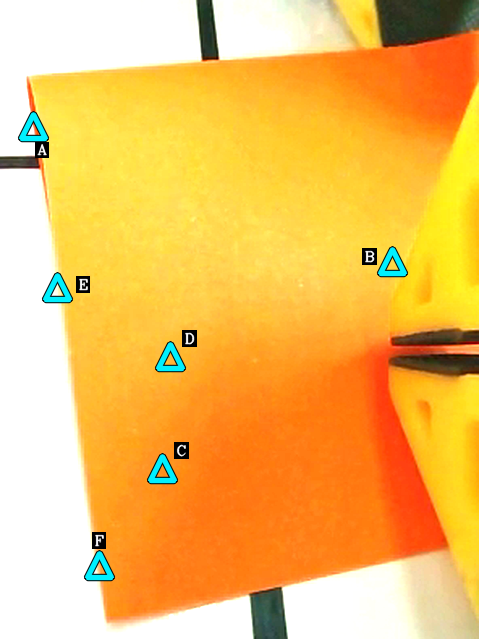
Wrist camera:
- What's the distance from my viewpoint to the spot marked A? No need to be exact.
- 5 inches
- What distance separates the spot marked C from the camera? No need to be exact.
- 3 inches
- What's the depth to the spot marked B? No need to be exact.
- 4 inches
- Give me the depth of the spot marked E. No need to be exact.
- 4 inches
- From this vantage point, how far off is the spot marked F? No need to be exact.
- 3 inches
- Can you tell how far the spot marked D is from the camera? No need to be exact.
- 4 inches
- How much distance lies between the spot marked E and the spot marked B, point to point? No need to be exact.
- 2 inches
